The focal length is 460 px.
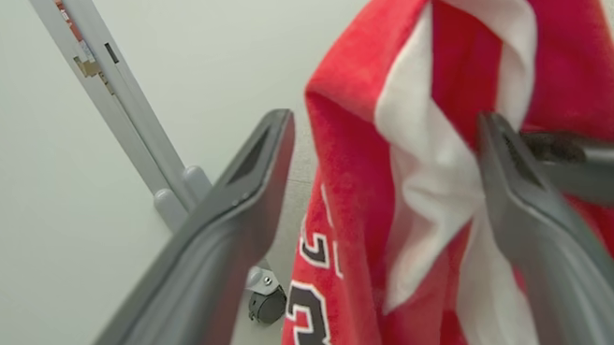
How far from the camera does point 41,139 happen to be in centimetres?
72.2

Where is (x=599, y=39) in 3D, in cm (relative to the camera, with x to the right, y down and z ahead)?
(6.1, -2.7, 8.6)

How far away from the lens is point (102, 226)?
2.641 feet

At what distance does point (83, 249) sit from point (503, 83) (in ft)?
2.633

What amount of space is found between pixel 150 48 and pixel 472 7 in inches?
31.76

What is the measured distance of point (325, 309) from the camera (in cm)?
10.3

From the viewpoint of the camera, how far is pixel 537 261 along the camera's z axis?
7.1 centimetres

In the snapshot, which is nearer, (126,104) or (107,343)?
(107,343)

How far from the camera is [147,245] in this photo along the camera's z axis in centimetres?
86.2

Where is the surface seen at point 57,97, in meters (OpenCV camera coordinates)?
(-0.368, -0.114, 0.727)

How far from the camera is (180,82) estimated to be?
2.840ft

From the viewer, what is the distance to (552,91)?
0.098 meters

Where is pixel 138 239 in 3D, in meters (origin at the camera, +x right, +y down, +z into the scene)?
(-0.281, 0.110, 0.853)

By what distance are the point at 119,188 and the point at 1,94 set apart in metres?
0.223

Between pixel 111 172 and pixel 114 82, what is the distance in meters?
0.146

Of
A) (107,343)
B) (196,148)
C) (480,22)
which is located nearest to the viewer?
(107,343)

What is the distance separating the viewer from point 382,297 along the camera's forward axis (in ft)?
0.358

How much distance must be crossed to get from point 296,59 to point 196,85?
27.3 cm

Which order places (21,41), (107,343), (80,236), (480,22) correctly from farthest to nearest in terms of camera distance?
(80,236) → (21,41) → (480,22) → (107,343)

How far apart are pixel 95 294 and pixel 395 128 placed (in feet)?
2.720

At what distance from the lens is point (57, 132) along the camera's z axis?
2.409 feet

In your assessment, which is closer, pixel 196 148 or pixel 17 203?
pixel 17 203

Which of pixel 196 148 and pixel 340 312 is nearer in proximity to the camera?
pixel 340 312
